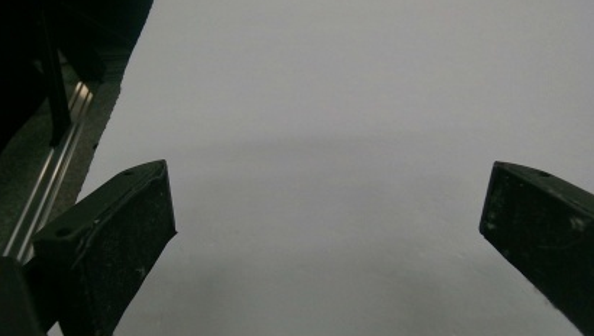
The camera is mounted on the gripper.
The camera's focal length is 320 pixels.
Give me the depth of the surface at 584,10.
Options: 25.3 centimetres | 11.6 centimetres
25.3 centimetres
does the surface at 215,268 exceed 30 centimetres in distance from the camera
Options: No | Yes
No
So how far away from us is the surface at 373,241 in this picture?
Options: 9.3 centimetres | 14.5 centimetres | 3.8 centimetres | 6.0 centimetres
14.5 centimetres
